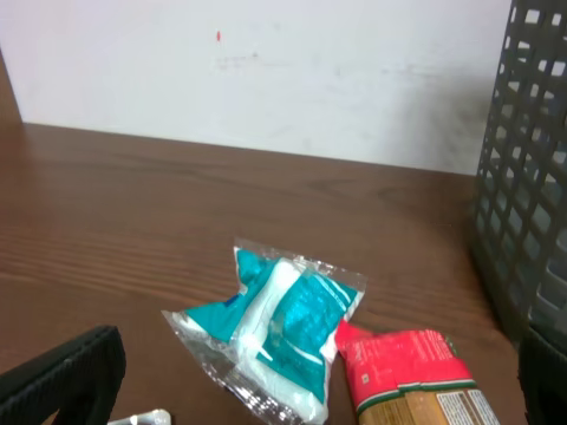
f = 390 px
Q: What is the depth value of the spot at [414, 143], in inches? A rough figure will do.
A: approx. 23 inches
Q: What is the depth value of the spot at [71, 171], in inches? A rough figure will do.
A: approx. 21 inches
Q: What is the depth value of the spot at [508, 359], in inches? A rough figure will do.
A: approx. 3 inches
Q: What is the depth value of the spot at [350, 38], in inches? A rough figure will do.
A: approx. 20 inches
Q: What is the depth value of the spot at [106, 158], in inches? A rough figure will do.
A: approx. 22 inches
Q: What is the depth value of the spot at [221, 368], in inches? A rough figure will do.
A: approx. 9 inches
